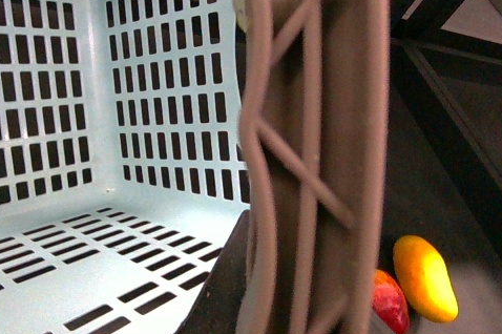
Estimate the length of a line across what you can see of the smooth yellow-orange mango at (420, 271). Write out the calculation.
Physical span: about 12.1 cm
Edges: (410, 236), (436, 321)
Span in the image = sqrt((436 - 410)^2 + (321 - 236)^2) = 89 px
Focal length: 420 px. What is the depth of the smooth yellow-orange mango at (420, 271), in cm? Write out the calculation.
Depth = focal length * physical span / span in the image = 420 * 12.1 / 89 = 57.1 cm
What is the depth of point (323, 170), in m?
0.066
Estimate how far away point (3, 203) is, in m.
0.299
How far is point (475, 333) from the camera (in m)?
0.573
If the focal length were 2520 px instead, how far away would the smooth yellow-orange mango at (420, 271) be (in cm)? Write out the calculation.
Depth = focal length * physical span / span in the image = 2520 * 12.1 / 89 = 342.6 cm
